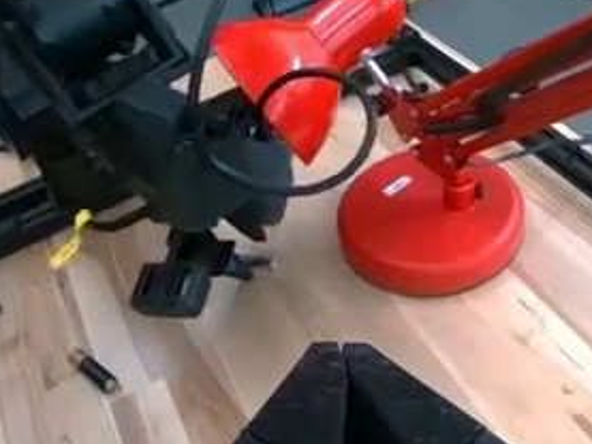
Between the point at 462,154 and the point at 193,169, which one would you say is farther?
the point at 462,154

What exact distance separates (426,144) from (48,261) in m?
0.360

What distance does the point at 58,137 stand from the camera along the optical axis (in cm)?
59.6

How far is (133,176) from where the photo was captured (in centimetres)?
39.7

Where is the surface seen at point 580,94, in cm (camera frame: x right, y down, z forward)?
(15.5, -6.9, 38.5)

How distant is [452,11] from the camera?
8.432ft

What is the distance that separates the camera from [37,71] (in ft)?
1.233

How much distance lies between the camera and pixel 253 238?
1.900 ft

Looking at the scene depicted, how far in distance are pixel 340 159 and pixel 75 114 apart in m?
0.324

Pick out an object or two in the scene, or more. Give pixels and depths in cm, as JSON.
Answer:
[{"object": "red desk lamp", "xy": [443, 218], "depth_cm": 53.7}]

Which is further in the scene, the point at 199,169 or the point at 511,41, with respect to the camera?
the point at 511,41

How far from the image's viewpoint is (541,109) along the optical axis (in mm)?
415

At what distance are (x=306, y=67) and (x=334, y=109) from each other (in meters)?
0.043

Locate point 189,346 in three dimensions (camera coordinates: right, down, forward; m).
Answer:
(-0.083, 0.098, 0.534)

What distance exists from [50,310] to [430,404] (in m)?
0.563

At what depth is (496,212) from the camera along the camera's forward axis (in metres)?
0.530

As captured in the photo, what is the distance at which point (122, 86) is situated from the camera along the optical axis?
1.269ft

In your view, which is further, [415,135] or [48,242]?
[48,242]
